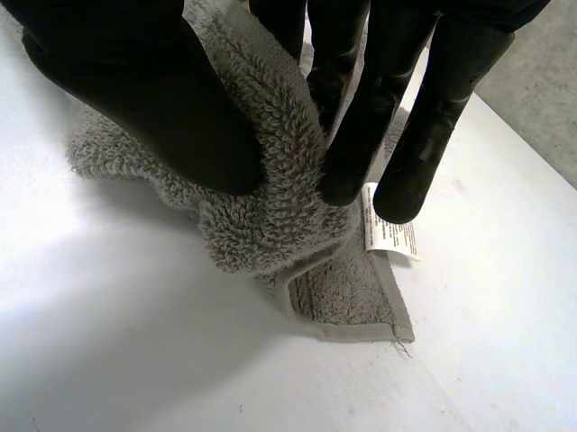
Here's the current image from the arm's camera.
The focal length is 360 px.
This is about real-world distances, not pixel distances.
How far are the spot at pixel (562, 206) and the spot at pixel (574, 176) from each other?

11.5 cm

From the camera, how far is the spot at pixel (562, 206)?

48.4 cm

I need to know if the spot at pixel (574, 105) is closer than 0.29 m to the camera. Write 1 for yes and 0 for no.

0

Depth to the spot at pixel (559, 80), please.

54.1 cm

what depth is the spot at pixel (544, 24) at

53.7 cm

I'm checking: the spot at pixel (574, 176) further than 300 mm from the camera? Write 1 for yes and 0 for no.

1

